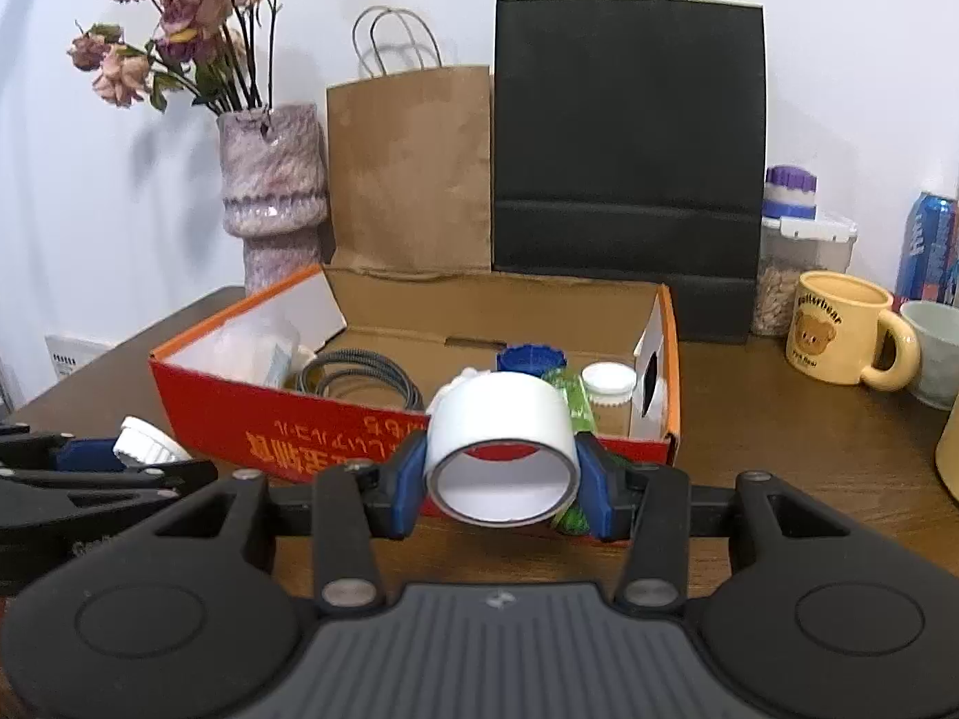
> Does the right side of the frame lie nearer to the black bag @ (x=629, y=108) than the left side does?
yes
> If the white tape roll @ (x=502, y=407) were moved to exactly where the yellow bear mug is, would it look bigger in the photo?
no
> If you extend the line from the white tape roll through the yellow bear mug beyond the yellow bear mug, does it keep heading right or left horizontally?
right
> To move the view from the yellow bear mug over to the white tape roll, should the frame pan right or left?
left
